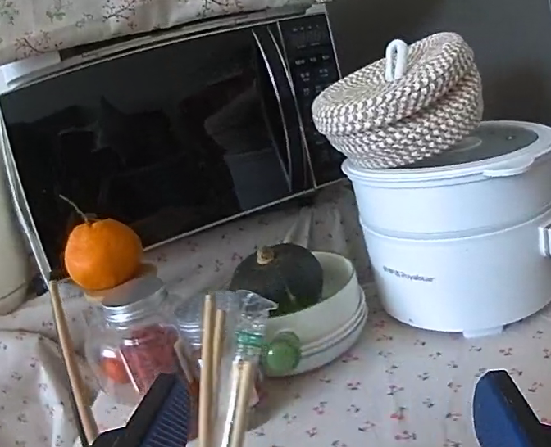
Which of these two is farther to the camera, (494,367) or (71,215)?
(71,215)

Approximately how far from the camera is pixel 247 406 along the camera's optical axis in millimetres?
187

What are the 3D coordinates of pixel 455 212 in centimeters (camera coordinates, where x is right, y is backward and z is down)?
(15.6, -42.0, -1.0)

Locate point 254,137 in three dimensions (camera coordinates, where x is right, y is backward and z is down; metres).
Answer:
(-0.028, -0.653, -0.112)

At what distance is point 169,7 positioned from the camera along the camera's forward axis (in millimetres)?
560

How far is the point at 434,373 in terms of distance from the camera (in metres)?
0.432

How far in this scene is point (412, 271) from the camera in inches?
18.30

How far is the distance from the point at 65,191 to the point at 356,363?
0.384 m

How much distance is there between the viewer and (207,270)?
2.214 ft

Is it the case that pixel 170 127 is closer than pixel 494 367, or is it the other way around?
pixel 494 367

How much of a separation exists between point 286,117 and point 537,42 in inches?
13.39

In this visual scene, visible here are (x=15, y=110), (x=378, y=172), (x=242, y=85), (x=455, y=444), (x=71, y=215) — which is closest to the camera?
(x=455, y=444)

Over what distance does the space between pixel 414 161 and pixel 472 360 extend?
195 mm

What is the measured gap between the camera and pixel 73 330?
0.610 m

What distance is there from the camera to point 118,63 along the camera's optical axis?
561 mm

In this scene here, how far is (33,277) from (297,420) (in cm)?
46.0

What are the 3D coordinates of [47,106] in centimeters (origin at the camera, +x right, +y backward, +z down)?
(-26.7, -53.7, -13.8)

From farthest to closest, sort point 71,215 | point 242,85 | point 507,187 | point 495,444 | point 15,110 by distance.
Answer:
point 242,85, point 71,215, point 15,110, point 507,187, point 495,444

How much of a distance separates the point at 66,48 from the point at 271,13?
10.54 inches

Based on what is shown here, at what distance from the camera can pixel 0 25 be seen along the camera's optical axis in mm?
469

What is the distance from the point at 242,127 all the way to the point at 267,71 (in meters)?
0.079

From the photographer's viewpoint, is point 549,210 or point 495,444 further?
point 549,210

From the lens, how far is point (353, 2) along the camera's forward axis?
85.9 centimetres
